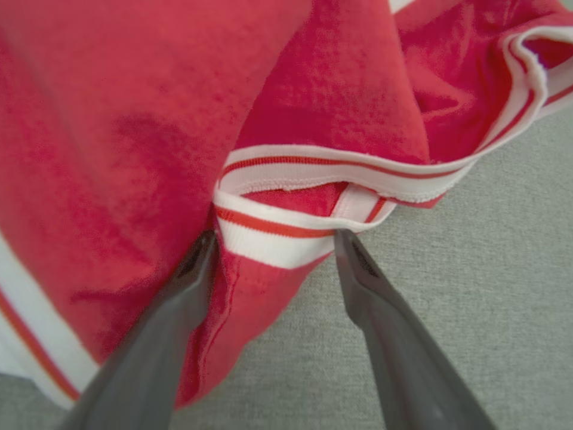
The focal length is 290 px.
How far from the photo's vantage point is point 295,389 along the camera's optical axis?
0.11 metres

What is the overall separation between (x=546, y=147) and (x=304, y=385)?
0.22 meters

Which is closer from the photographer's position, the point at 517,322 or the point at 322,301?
the point at 322,301

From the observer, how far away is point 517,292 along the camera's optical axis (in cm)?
15.5

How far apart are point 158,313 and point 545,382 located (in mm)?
183

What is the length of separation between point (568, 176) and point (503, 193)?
75 millimetres

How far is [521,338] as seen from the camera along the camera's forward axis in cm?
14.7

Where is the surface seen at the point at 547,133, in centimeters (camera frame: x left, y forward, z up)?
(-18.3, 21.3, 5.7)

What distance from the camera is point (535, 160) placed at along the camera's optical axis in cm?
19.6

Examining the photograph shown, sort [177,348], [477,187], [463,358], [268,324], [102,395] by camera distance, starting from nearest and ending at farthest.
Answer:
[102,395] < [177,348] < [268,324] < [463,358] < [477,187]

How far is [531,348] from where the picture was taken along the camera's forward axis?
0.485ft

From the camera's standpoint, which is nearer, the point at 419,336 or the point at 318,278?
the point at 419,336

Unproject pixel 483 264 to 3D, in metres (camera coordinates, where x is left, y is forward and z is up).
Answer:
(-0.098, 0.152, -0.025)

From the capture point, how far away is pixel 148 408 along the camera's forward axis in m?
0.06

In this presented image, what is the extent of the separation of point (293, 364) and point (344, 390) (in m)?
0.02

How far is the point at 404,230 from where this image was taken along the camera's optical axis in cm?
14.2

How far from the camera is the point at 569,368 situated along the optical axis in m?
0.15
